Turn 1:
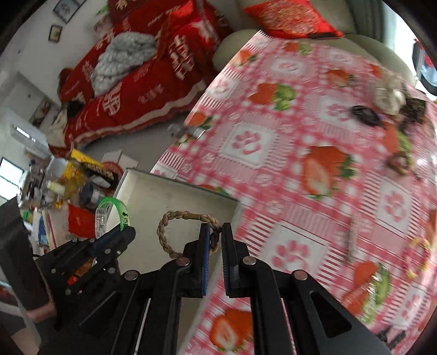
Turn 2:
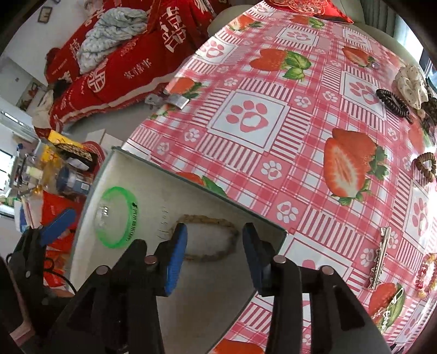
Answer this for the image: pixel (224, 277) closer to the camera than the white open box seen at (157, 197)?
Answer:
yes
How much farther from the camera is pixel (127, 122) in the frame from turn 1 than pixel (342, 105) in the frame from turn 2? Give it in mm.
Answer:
1033mm
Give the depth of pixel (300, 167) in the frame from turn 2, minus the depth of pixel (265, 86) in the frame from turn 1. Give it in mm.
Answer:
-144mm
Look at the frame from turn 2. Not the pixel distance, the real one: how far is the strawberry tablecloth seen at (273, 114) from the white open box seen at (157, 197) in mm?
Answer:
around 152mm
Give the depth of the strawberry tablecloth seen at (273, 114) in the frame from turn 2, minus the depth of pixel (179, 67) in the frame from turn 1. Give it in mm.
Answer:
-563mm
